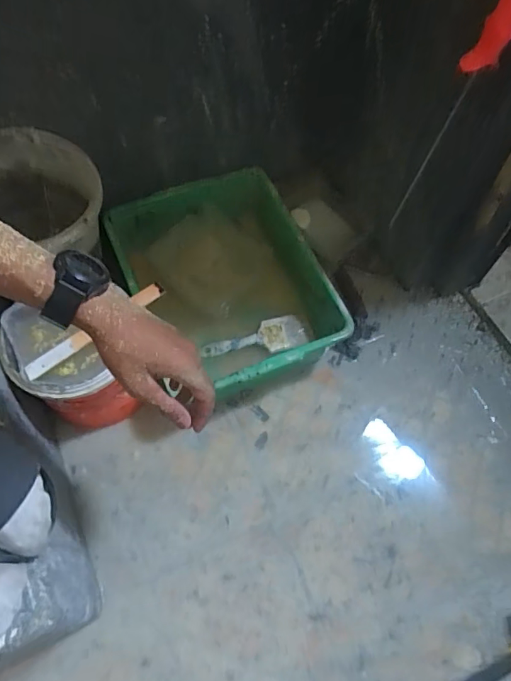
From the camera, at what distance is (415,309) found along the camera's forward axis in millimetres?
925

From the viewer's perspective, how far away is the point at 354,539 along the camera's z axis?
0.72 m

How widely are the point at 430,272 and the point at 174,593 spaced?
2.251ft

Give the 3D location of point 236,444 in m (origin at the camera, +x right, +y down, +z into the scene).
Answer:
(-0.031, 0.170, 0.791)

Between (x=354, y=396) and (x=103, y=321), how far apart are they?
1.774ft

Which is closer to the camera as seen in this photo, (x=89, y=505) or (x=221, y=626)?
(x=221, y=626)

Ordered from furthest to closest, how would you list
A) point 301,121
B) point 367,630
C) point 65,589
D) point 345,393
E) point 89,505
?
point 301,121, point 345,393, point 89,505, point 367,630, point 65,589

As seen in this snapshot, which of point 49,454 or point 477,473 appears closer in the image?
point 49,454

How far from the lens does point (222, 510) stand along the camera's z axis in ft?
2.46

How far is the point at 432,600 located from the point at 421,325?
0.46 metres

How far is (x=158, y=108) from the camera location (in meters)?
0.79

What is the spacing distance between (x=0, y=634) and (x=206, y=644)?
0.950 feet

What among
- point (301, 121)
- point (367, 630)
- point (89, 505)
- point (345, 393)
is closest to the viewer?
point (367, 630)

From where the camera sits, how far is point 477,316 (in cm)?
91.8

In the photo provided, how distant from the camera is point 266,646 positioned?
666 millimetres

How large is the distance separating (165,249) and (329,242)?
32.2 centimetres

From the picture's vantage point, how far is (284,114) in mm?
935

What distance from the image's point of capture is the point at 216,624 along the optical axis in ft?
2.23

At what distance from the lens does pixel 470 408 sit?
84.5 centimetres

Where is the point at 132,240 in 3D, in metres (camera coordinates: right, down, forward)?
(-0.227, -0.186, 0.890)

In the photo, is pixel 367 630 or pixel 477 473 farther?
pixel 477 473

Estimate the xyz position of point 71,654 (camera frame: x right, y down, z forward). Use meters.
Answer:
(-0.248, 0.423, 0.649)

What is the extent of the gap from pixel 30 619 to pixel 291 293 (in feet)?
1.98
